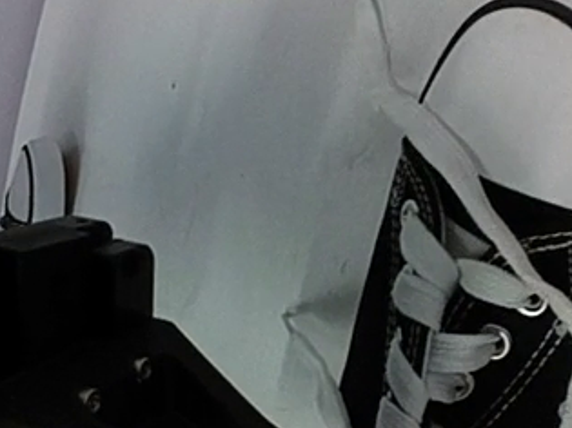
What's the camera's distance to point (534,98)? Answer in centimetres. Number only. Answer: 13.6
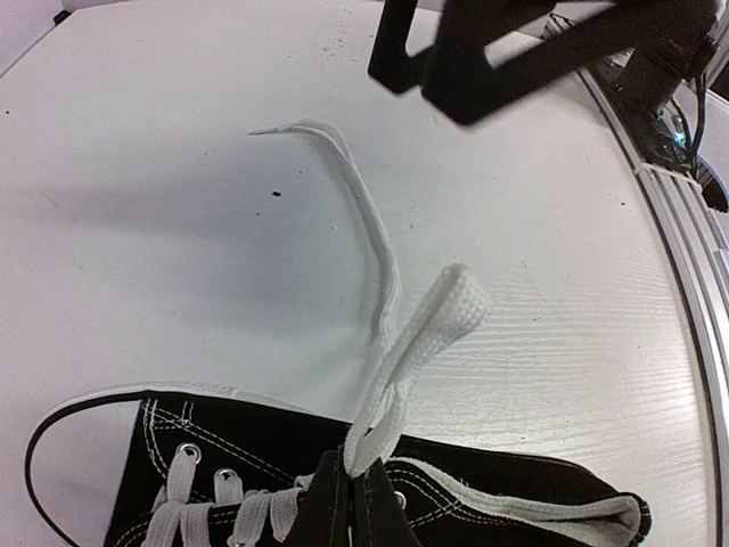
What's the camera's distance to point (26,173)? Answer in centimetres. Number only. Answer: 22.3
